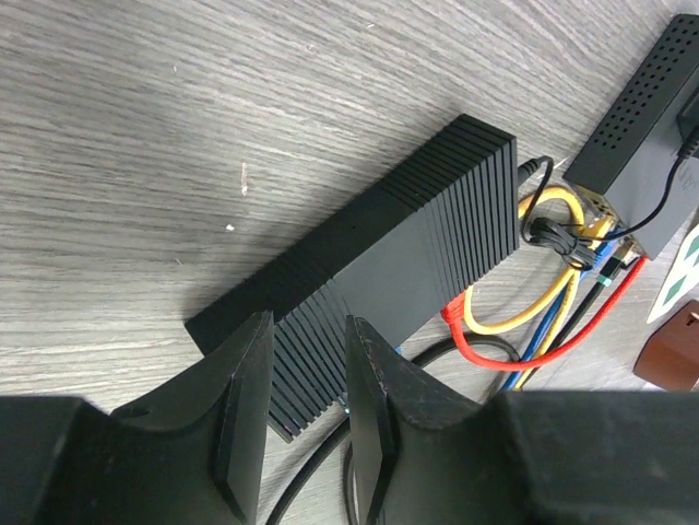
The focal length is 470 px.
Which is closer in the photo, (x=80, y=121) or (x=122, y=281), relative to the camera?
(x=80, y=121)

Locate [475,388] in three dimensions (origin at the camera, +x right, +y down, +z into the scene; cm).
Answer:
(9.6, 9.7, 37.0)

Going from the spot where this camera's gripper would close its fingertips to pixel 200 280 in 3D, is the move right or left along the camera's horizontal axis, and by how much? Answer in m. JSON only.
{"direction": "left", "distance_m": 0.038}

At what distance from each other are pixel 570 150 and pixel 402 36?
0.486 feet

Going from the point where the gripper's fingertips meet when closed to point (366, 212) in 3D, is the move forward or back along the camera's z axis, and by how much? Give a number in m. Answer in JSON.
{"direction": "forward", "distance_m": 0.029}

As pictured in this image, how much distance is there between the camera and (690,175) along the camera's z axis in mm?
326

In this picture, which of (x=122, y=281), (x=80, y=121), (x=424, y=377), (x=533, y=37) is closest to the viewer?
(x=424, y=377)

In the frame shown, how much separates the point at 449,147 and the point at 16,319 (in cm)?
15.9

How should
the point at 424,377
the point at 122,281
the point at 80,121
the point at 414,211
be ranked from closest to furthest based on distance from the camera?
the point at 424,377, the point at 80,121, the point at 122,281, the point at 414,211

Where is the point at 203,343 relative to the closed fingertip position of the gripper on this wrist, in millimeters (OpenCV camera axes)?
(-37, 10, 12)

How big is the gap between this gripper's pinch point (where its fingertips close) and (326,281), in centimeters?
1.8

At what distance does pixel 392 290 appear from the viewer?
0.599ft

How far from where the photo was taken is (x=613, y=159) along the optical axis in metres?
0.262

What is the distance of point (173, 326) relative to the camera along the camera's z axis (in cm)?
16.4

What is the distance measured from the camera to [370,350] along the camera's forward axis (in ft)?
0.347

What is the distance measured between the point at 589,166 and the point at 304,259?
185mm

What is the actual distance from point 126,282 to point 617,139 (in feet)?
0.840

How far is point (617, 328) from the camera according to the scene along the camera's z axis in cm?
52.3

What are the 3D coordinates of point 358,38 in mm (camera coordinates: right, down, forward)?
(3, -71, 150)

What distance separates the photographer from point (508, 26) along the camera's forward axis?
0.189 m

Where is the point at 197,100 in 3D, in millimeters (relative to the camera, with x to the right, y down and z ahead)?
(-43, -45, 129)

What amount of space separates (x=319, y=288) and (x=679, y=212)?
0.317 m

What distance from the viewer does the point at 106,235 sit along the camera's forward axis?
13.3 centimetres

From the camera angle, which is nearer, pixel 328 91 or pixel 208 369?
pixel 208 369

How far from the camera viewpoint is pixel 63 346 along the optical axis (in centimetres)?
14.2

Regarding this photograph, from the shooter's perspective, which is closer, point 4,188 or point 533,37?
point 4,188

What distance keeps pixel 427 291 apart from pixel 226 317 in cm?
8.2
